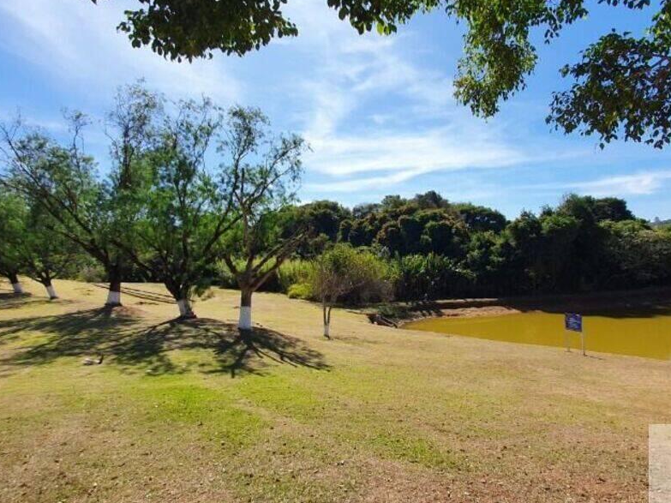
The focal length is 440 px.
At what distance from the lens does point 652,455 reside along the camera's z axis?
15.1ft

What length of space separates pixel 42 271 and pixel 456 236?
3145 cm

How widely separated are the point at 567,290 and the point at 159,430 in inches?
1551

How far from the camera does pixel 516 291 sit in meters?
37.2

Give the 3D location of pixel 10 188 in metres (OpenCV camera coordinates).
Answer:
(-13.06, -2.52, 18.33)

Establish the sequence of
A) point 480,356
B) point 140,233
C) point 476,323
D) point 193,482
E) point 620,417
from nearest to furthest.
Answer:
point 193,482
point 620,417
point 480,356
point 140,233
point 476,323

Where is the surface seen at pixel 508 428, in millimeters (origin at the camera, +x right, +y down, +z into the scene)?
(2239, 2295, 5556)

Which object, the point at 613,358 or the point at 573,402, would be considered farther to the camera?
the point at 613,358

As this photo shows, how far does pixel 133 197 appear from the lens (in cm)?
1515

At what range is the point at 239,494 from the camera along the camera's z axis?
3.79 m

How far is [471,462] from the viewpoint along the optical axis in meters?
4.48

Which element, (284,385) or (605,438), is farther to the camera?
(284,385)

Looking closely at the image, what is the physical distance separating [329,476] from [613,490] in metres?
2.58

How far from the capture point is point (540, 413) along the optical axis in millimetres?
6316

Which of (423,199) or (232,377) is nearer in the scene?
(232,377)

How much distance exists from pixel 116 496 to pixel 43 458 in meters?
1.30

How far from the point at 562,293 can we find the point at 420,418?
3637 cm

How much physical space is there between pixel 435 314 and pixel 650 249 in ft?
71.9

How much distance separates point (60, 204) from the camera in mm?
17663

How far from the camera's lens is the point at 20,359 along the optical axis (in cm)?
985

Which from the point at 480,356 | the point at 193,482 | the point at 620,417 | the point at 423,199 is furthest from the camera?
the point at 423,199

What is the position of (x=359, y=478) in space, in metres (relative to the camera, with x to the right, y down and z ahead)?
(0.23, 2.14, 4.08)

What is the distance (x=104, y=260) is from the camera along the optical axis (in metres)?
18.5
